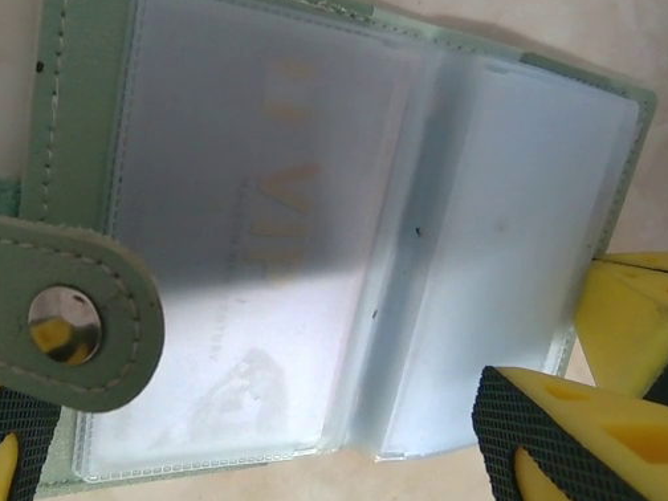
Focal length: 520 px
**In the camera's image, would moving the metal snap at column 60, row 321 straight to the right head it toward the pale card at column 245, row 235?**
yes

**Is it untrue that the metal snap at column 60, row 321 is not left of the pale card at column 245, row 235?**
yes

